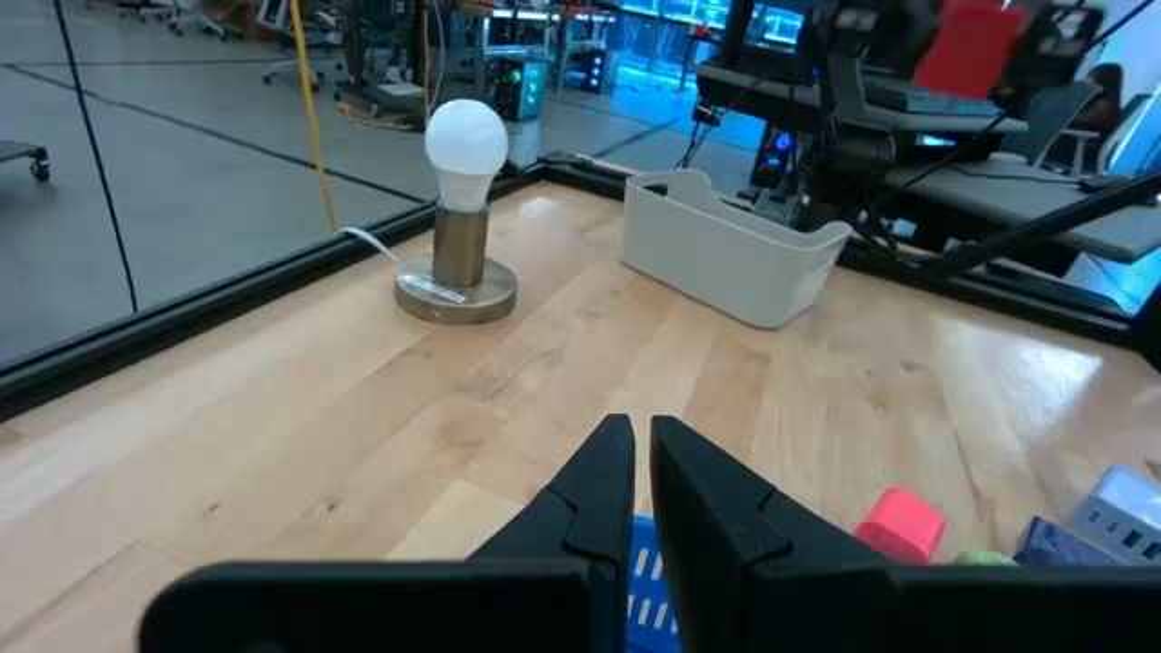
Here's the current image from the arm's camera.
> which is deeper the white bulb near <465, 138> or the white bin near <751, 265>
The white bin, by depth.
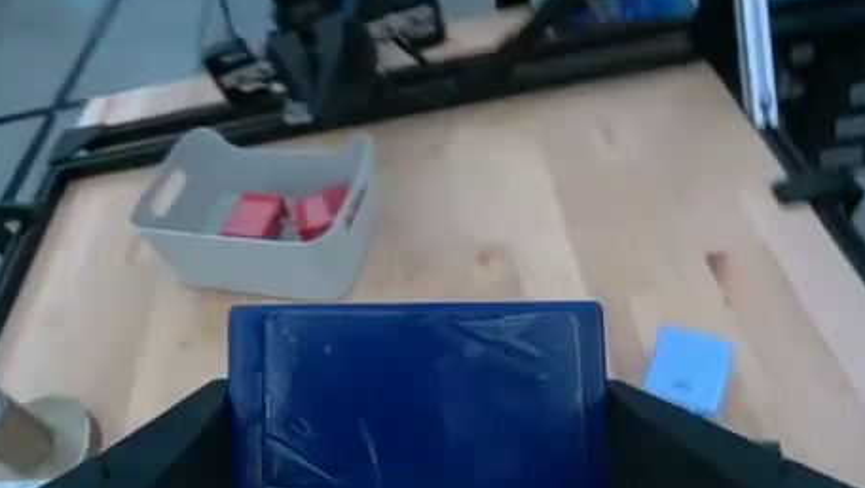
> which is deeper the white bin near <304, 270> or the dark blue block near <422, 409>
The white bin, by depth.
